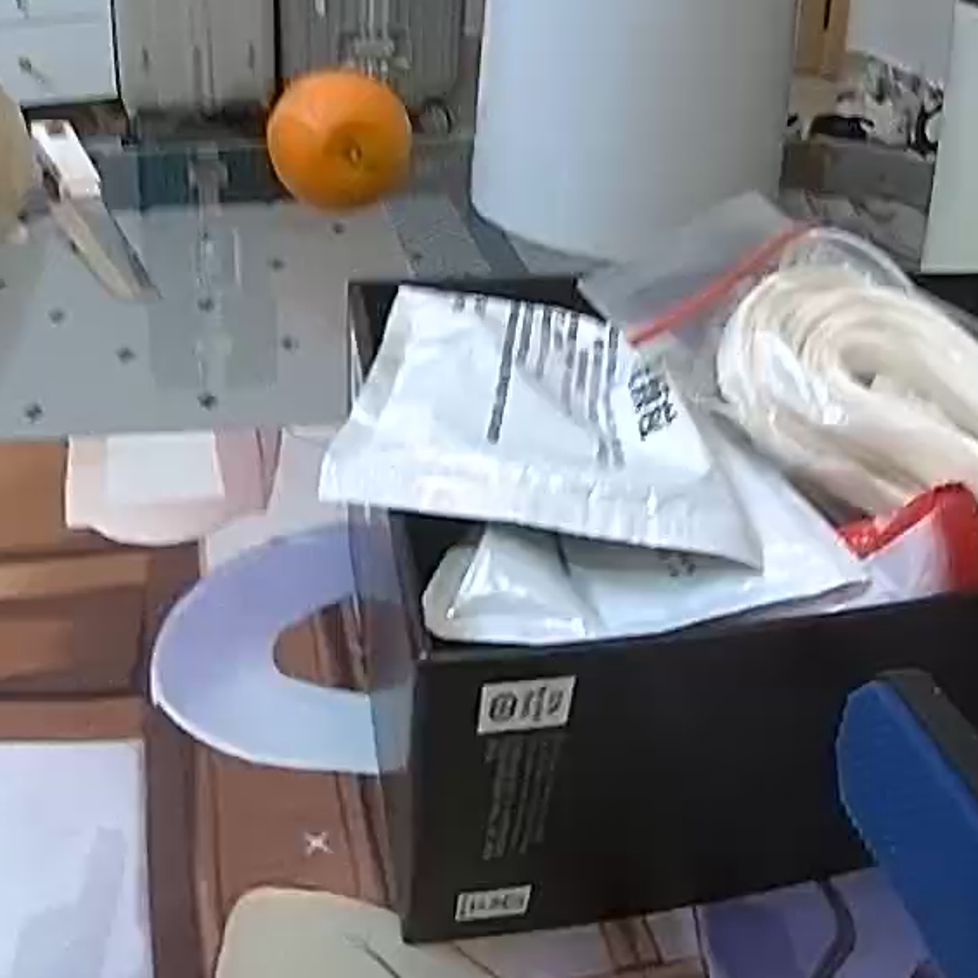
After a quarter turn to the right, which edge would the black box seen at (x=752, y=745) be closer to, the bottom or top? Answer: bottom
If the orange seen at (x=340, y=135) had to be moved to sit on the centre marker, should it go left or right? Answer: right
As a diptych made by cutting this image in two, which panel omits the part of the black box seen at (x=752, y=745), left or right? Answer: left
